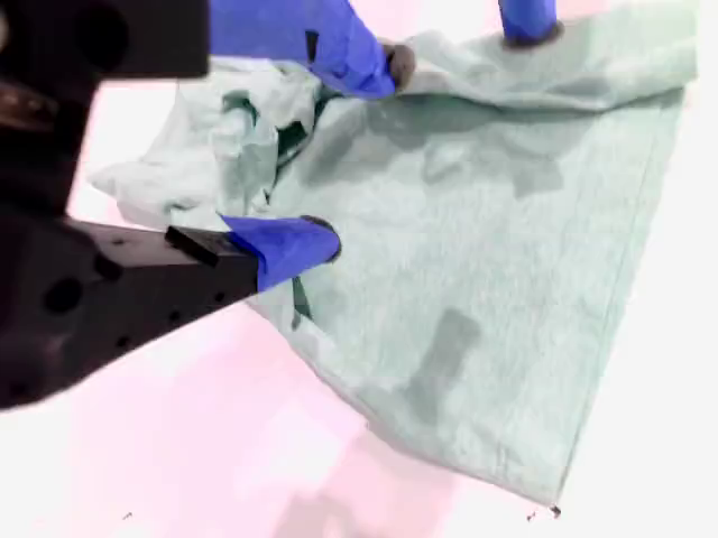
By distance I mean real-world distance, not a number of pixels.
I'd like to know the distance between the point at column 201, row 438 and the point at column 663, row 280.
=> ~18.4cm.
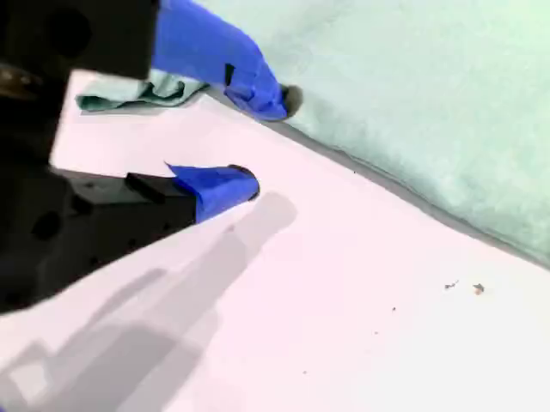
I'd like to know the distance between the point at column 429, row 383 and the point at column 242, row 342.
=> ~5.7cm.
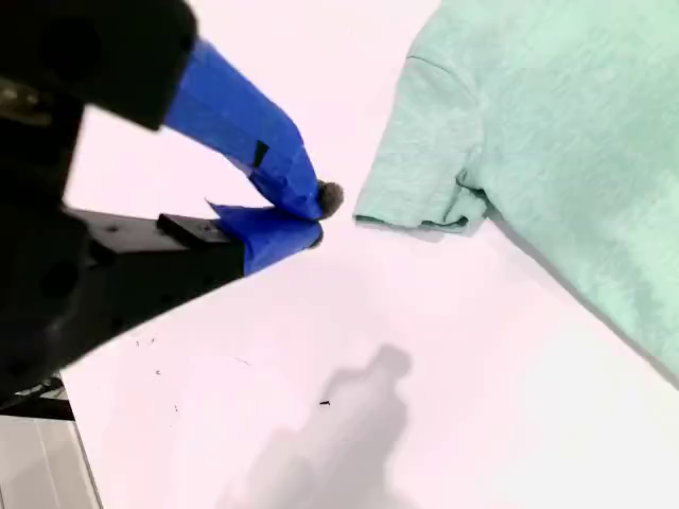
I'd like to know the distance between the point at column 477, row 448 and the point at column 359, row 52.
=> ~21.6cm.
